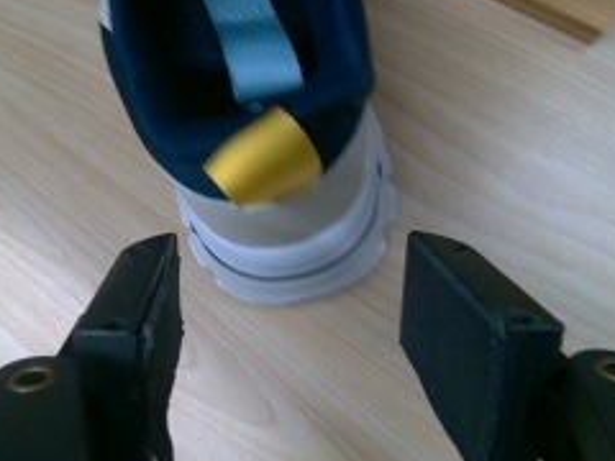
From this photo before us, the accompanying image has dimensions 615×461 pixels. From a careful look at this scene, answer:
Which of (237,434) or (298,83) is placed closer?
(298,83)

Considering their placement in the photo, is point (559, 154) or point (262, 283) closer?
point (262, 283)

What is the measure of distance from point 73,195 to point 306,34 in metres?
0.123

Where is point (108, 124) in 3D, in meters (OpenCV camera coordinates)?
(-0.086, -0.046, 0.232)

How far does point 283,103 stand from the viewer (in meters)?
0.121

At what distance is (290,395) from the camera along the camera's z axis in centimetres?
20.5

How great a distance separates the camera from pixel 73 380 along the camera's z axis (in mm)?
65

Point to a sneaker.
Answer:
(249,96)

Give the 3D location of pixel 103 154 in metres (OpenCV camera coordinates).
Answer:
(-0.087, -0.032, 0.229)

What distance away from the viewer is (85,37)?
0.241m

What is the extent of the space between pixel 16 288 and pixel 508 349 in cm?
20.7

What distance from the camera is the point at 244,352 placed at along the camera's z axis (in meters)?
0.210

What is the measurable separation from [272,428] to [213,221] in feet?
0.279

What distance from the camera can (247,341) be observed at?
21.0 centimetres

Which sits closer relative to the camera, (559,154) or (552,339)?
(552,339)

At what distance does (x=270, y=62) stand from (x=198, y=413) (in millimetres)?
129

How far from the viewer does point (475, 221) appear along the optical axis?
215mm

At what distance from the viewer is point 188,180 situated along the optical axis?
14.3 cm
